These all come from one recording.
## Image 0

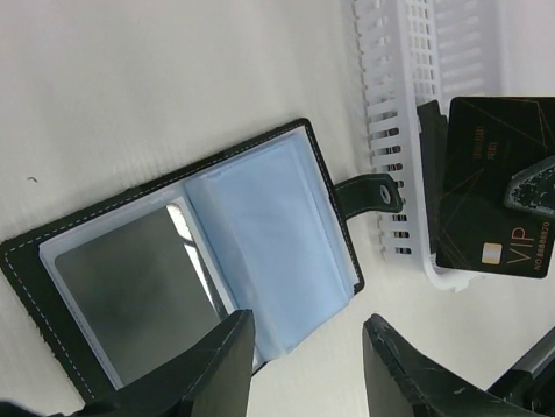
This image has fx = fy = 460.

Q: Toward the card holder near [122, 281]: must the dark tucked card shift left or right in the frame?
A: left
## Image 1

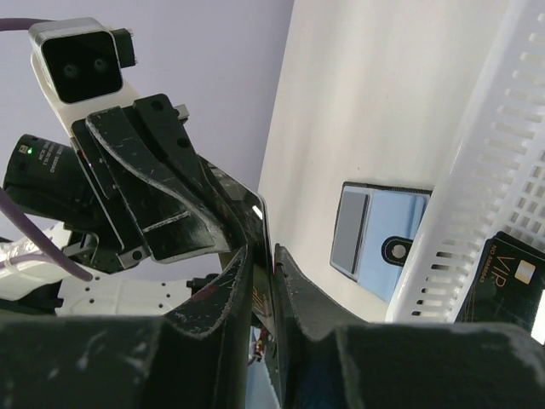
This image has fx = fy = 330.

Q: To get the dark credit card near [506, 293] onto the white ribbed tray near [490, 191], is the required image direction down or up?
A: up
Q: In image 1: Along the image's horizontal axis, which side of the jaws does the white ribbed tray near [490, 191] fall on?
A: right
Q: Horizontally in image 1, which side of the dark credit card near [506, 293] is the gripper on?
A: left
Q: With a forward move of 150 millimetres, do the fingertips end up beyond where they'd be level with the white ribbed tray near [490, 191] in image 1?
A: yes
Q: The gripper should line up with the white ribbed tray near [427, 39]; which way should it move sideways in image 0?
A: right
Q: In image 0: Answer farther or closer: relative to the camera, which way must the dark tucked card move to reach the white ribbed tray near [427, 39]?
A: farther
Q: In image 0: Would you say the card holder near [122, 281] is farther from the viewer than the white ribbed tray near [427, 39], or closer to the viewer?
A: closer
